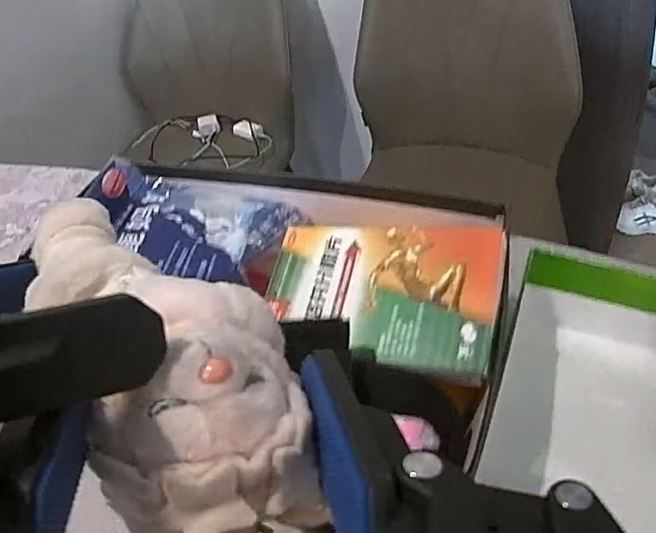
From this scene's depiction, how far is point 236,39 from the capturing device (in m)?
1.096

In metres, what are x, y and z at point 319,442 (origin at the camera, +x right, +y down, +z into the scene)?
(-0.001, 0.038, 0.110)

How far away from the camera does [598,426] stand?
0.334 meters

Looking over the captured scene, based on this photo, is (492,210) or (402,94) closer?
(492,210)

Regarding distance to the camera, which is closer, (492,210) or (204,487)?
(204,487)

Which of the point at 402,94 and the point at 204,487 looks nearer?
the point at 204,487

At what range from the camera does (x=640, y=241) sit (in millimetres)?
1452

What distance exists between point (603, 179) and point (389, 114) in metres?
0.591

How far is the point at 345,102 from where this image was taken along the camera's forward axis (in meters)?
1.301

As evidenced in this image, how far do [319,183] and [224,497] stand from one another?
0.979 feet

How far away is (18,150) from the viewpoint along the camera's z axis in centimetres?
96.5

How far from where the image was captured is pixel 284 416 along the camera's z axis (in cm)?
10.8

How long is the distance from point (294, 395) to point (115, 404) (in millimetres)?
39

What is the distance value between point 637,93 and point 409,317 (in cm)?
106.5

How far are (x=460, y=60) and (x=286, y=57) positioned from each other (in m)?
0.365

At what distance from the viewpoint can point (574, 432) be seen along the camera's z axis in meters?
0.334

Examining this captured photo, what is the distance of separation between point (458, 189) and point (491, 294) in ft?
2.530

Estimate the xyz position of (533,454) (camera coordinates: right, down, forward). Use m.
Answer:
(0.145, 0.127, 0.327)

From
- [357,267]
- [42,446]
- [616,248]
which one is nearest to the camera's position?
[42,446]

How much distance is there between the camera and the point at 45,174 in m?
0.645

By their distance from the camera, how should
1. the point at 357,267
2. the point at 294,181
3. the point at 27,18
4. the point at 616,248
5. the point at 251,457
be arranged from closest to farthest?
the point at 251,457 < the point at 357,267 < the point at 294,181 < the point at 27,18 < the point at 616,248

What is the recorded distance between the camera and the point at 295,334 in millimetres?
268

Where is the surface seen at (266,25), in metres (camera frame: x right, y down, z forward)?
(-0.113, -0.512, 1.040)
